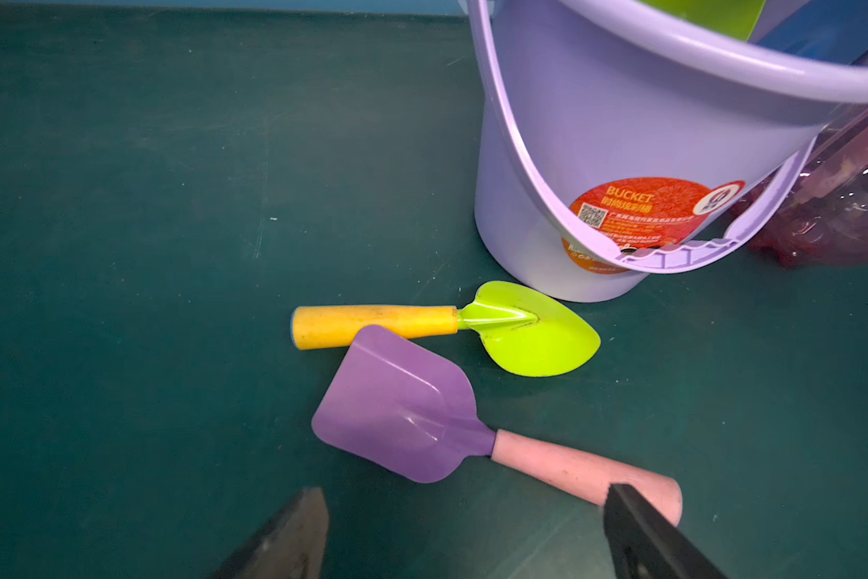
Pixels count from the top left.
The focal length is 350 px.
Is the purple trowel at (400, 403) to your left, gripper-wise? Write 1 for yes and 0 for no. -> 1
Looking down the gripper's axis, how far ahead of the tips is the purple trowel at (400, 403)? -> 0.092 meters
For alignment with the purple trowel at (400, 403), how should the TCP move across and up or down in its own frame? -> left by 0.038 meters; down by 0.057 meters
